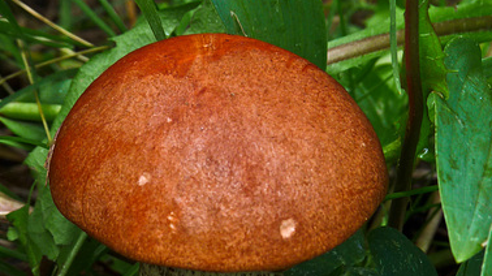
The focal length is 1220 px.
Measure the width of the orange-red mushroom cap from the image. (Unit: centimeters) -> 6.6
